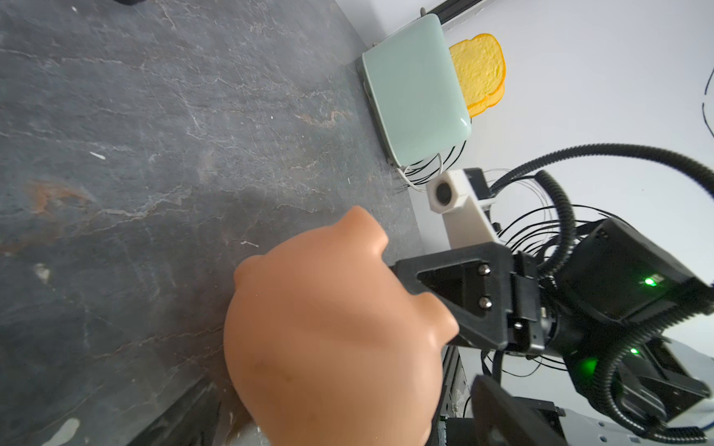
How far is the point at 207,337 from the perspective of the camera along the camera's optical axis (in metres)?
0.144

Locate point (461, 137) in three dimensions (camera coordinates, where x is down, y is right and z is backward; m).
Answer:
(-0.151, 0.196, -0.529)

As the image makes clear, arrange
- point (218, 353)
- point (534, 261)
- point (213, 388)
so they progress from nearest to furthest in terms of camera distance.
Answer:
point (213, 388), point (218, 353), point (534, 261)

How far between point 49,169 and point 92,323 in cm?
6.1

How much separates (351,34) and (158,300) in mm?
635

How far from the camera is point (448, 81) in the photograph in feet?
1.605

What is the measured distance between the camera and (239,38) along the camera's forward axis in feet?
0.783

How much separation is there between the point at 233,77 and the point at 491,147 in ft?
2.005

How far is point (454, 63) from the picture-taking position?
1.667 feet

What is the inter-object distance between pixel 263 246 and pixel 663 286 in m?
0.246

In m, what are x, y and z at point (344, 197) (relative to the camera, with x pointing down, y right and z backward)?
(-0.030, -0.017, -0.347)

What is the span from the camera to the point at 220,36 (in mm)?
216

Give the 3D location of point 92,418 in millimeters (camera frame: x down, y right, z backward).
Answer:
(69, -100, -97)

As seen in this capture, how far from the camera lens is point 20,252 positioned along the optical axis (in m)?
0.091

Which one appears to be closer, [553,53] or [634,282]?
[634,282]

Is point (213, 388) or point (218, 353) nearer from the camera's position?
point (213, 388)

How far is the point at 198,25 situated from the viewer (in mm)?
198

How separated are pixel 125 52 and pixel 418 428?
220mm

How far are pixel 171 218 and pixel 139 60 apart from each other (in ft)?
0.289

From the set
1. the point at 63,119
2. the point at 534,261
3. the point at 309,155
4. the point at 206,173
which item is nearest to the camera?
the point at 63,119

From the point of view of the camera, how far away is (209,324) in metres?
0.147

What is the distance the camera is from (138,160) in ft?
0.443

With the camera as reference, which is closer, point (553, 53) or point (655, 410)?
point (655, 410)
